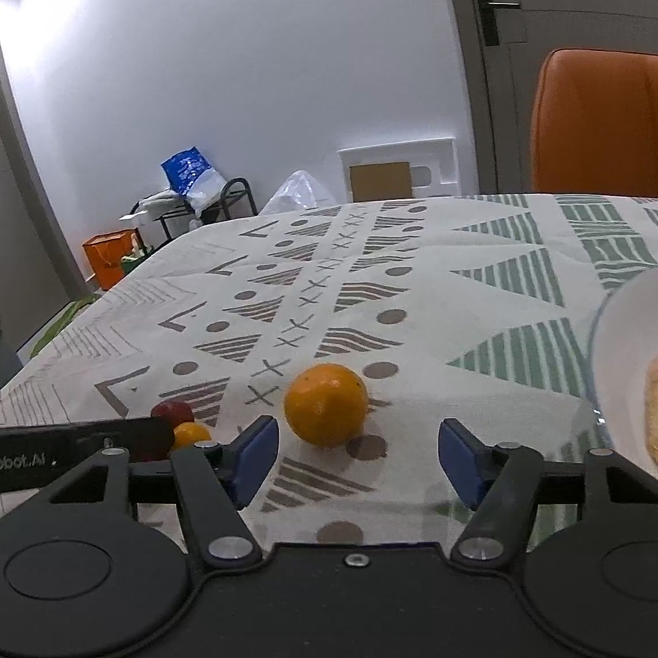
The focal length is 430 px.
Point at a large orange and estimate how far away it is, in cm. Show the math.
Location: (326, 404)
Endpoints: (285, 393), (366, 416)
Span in the image = sqrt((366 - 285)^2 + (416 - 393)^2) = 84 px
Real span: about 3.7 cm
Depth = focal length * real span / span in the image = 430 * 3.7 / 84 = 18.9 cm
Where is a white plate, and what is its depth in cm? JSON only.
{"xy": [631, 311], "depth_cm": 17.4}
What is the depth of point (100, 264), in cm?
218.3
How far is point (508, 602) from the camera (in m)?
0.04
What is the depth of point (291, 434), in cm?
20.0
